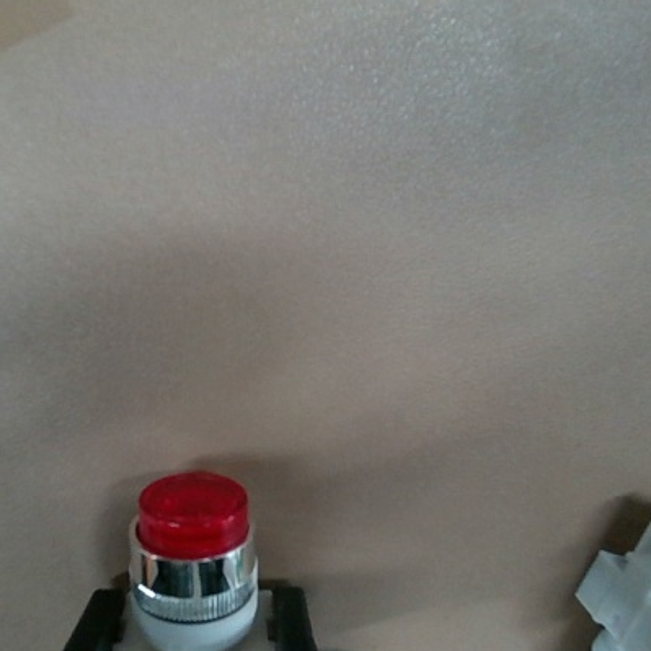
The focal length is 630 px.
How far into the scene is the red cap near <191, 513>, counting from the camera, in cm? Round it. Tell me briefly.
=> Close to 13 cm.
Is the red cap near <191, 513> more than 4.5 cm wide, edge to edge? (Y/N)
=> N
